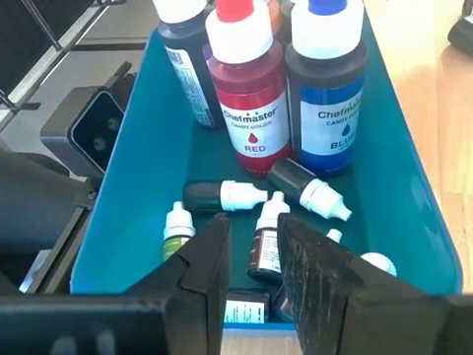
How far must the end effector move forward until its tips are level with the small brown bottle at pixel [264, 242]?

Ignoring sideways offset, the small brown bottle at pixel [264, 242] is ahead of the fingertips along the tool axis by 39 millimeters.

Find the gripper displacement, left-right and up-down in the camera view, that aligns it with the small brown bottle at pixel [264, 242].

To line the gripper up with the small brown bottle at pixel [264, 242], it should move 8 millimeters right and 30 millimeters down.

